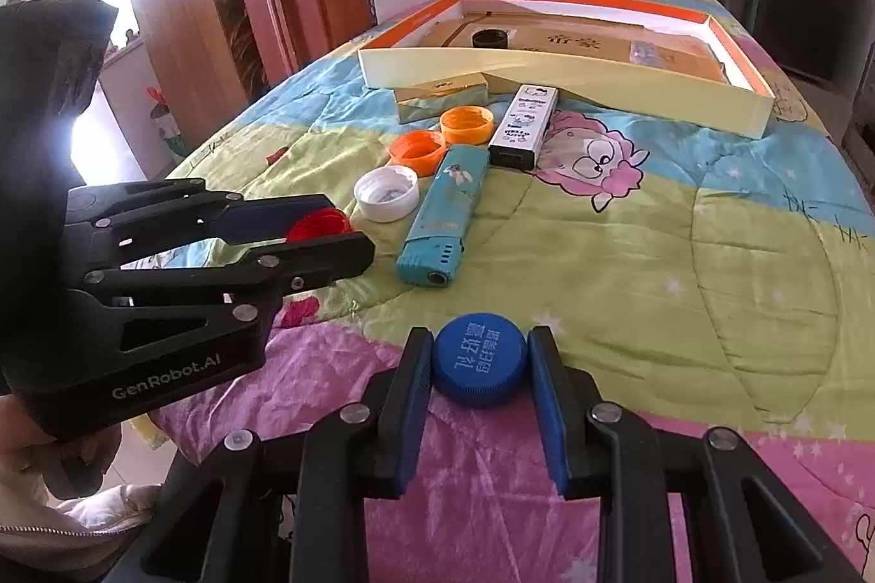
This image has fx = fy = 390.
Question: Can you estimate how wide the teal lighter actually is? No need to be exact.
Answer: approximately 1 inch

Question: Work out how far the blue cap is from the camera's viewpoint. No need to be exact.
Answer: approximately 4 inches

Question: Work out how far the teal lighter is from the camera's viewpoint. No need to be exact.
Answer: approximately 6 inches

